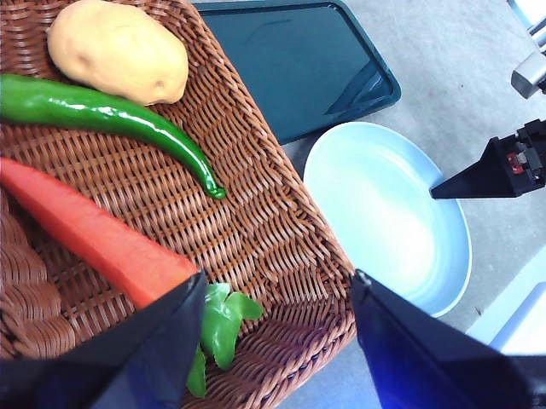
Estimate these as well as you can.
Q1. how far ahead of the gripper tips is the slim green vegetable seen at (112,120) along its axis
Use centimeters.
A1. Only counting the approach direction, the slim green vegetable seen at (112,120) is forward of the fingertip plane by 16.1cm.

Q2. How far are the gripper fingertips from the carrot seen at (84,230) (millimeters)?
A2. Straight-line range from the fingertips to the carrot seen at (84,230): 151mm.

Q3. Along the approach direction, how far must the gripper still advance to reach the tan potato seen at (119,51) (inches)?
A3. For the fingertips to be even with the tan potato seen at (119,51), the arm must advance 6.3in.

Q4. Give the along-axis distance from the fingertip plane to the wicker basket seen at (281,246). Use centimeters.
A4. The fingertips would draw level with the wicker basket seen at (281,246) after a forward move of 15.1cm.

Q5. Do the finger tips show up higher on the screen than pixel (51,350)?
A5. Yes.

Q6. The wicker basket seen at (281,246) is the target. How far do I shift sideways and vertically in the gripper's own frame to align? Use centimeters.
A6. To center the wicker basket seen at (281,246) on the tool axis, the gripper moves 0.1cm right and 5.8cm down.

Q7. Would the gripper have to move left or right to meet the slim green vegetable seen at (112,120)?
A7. In the photo, the slim green vegetable seen at (112,120) is found to the left of the gripper.

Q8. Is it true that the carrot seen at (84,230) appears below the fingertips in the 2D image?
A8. No.

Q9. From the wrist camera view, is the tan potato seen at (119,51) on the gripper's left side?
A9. Yes.

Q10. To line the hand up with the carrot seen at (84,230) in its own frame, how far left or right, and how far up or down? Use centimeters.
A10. The sideways and vertical offset from the gripper's axis to the carrot seen at (84,230) is 11.2cm left and 2.1cm down.

